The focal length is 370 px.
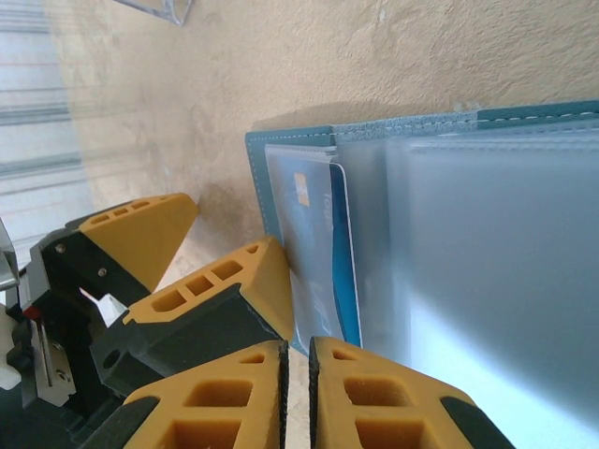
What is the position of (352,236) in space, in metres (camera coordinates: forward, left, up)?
(0.112, -0.017, -0.004)

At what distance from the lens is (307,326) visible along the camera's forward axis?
0.154 meters

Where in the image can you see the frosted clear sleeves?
(487, 281)

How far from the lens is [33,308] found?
0.495 ft

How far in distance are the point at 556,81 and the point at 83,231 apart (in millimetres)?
212

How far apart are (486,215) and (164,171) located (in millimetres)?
232

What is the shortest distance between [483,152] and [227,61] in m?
0.124

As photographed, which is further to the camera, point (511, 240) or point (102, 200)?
point (102, 200)

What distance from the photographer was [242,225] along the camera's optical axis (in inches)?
7.60

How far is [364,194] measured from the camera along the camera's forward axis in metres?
0.105

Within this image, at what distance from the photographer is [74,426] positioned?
0.124 meters

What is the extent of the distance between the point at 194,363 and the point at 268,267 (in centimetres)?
4.2

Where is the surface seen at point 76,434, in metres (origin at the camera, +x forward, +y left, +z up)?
(0.127, 0.077, -0.074)

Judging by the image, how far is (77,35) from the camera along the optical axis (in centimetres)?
35.2

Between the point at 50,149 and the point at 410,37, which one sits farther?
the point at 50,149

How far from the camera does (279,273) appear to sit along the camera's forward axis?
14.6 cm

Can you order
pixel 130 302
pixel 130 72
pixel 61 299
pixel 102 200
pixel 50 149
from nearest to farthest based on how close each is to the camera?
pixel 61 299, pixel 130 302, pixel 130 72, pixel 102 200, pixel 50 149

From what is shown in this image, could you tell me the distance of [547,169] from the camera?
2.74 inches
